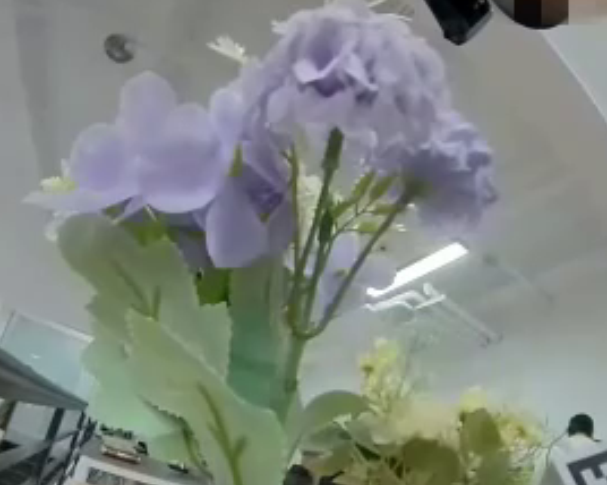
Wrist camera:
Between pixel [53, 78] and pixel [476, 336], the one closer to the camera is pixel [53, 78].
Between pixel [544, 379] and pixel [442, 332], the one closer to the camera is pixel [544, 379].
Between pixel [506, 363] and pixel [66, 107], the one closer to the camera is pixel [66, 107].
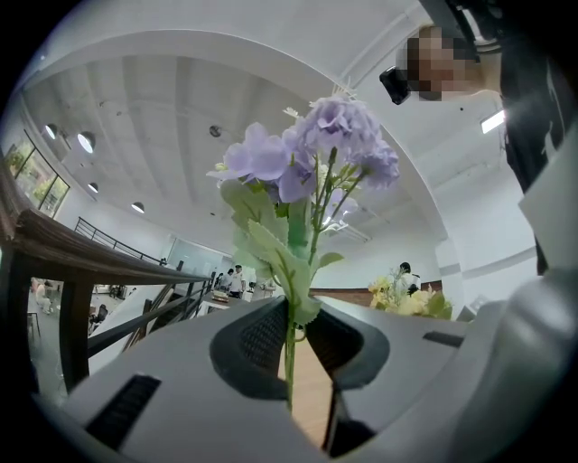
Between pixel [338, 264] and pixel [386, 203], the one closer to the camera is pixel [386, 203].
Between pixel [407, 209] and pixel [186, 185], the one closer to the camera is pixel [407, 209].
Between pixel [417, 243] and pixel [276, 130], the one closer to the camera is pixel [276, 130].
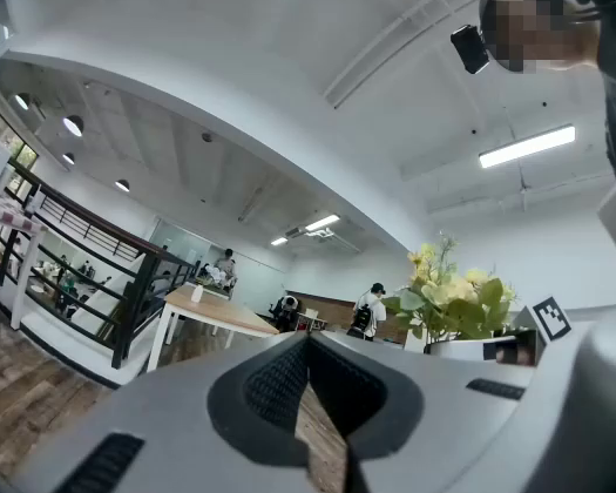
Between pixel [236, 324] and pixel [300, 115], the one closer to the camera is pixel [236, 324].
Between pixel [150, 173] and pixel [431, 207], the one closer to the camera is pixel [431, 207].
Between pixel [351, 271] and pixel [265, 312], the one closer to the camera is pixel [351, 271].
